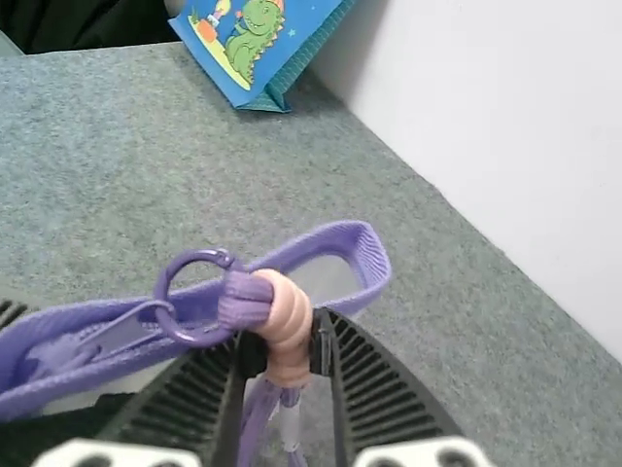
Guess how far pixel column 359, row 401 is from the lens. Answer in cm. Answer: 8.6 centimetres.
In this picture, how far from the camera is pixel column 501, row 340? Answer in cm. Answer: 41.3 centimetres.
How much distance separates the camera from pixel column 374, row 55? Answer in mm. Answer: 549 millimetres.
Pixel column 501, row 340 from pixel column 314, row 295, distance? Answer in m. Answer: 0.182 metres.
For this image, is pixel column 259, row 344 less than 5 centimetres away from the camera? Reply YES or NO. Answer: NO.
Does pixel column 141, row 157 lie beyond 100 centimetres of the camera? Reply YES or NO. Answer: NO.
